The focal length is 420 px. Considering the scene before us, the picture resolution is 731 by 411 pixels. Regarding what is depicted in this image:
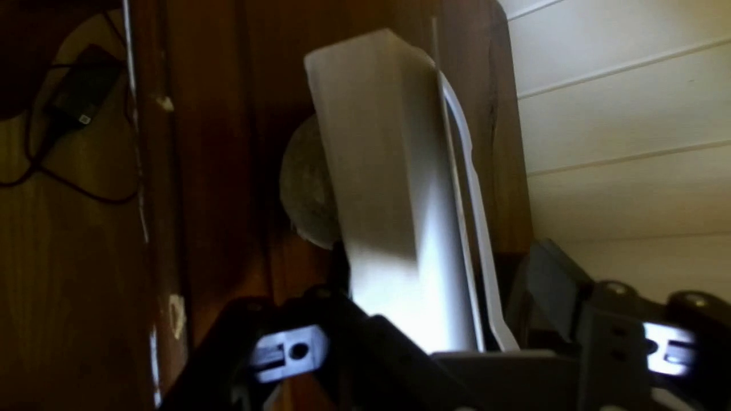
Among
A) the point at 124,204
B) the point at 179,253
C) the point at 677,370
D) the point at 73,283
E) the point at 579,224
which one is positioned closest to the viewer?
the point at 677,370

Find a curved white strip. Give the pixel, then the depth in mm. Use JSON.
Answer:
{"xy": [482, 228], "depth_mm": 268}

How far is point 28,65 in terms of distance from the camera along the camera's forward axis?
310 millimetres

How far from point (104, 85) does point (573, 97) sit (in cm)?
58.9

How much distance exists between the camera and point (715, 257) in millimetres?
361

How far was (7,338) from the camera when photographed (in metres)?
0.49

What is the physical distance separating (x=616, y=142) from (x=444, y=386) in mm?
390

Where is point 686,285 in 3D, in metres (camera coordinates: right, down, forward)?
(0.285, 0.069, 0.376)

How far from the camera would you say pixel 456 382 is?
0.08 metres

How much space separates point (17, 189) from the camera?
0.51 m

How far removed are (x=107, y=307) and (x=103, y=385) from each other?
0.336 feet

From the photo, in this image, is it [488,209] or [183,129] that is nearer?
[183,129]

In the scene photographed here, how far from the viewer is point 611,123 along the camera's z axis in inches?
15.27

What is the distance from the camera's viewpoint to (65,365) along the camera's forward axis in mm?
533

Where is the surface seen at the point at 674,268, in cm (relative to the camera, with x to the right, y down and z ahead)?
(27.5, 5.4, 37.8)

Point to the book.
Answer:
(371, 160)

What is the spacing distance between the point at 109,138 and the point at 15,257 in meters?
0.19

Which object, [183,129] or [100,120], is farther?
[100,120]

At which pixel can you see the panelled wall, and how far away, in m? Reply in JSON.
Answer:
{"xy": [617, 114], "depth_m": 0.385}

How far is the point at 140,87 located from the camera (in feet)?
0.44
